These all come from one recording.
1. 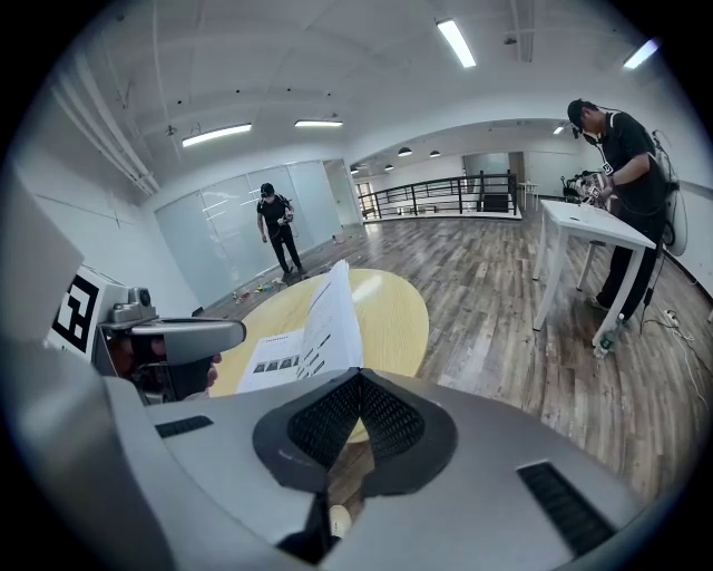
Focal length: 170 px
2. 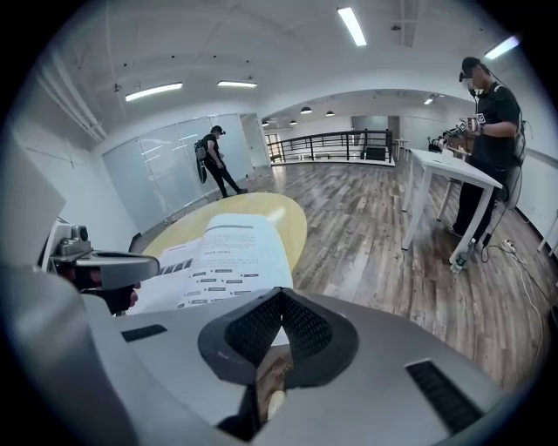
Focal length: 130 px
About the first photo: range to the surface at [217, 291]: 10.3 ft.
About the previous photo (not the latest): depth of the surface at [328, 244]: 14.7 ft.
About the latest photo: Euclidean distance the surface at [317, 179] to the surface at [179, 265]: 10.0 ft.
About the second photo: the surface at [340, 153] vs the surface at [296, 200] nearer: The surface at [296, 200].
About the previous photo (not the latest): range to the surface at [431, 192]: 13.5 ft.
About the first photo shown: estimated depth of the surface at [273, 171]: 11.2 ft.
